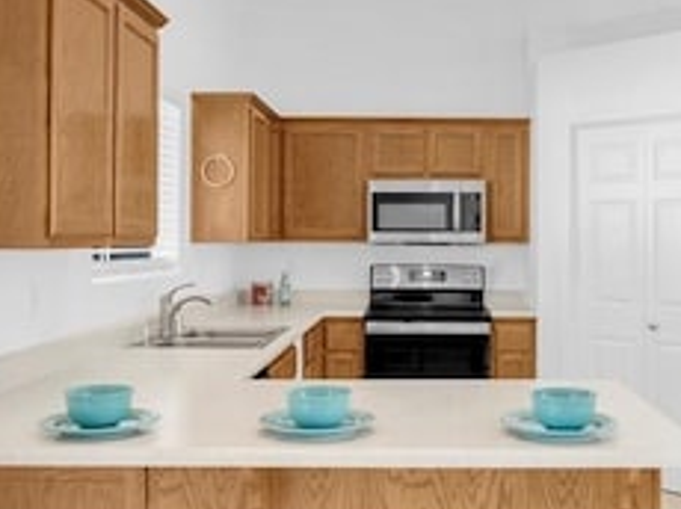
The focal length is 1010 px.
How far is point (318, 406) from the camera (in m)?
2.225
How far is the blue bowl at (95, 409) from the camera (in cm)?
225.0
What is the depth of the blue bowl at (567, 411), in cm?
222.1
